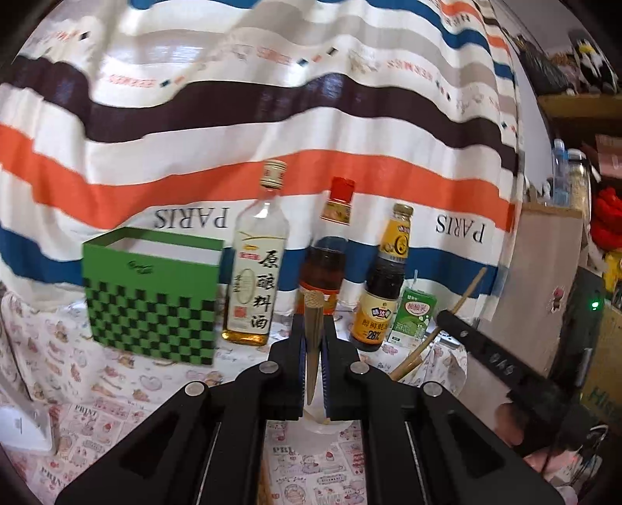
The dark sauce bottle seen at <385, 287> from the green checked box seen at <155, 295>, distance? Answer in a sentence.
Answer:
A straight line from the dark sauce bottle seen at <385, 287> to the green checked box seen at <155, 295> would be 31.0cm long.
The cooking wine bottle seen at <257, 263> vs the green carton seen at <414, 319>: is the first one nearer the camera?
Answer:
yes
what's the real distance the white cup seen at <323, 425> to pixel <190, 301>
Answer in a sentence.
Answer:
The distance of the white cup seen at <323, 425> from pixel <190, 301> is about 21.9cm.
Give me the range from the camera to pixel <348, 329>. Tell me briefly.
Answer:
The camera is separated from pixel <348, 329> by 41.7cm.
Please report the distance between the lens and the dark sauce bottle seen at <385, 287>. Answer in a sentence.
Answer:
The dark sauce bottle seen at <385, 287> is at a depth of 35.1cm.
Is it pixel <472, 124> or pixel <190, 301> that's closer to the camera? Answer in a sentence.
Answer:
Between pixel <472, 124> and pixel <190, 301>, the one that comes first in depth is pixel <190, 301>.
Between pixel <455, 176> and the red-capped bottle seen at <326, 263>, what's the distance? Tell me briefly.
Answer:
Straight-line distance, pixel <455, 176> to the red-capped bottle seen at <326, 263>: 30.9cm.
